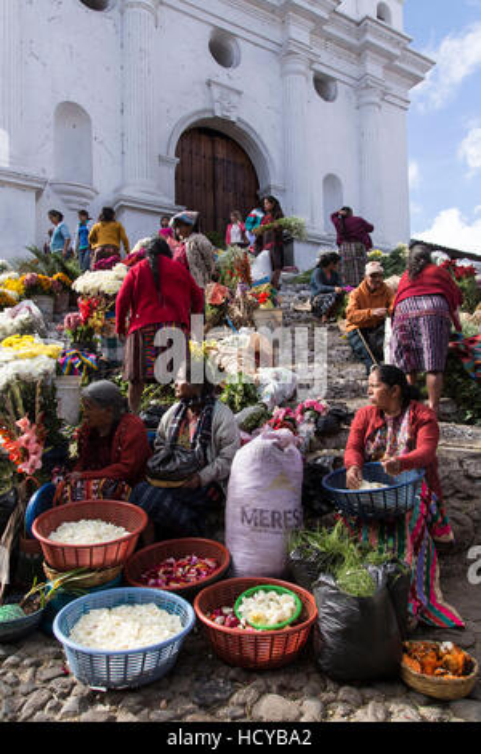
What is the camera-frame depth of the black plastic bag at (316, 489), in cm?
346.4
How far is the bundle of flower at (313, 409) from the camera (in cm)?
459.0
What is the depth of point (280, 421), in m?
4.375
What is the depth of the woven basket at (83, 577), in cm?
260.5
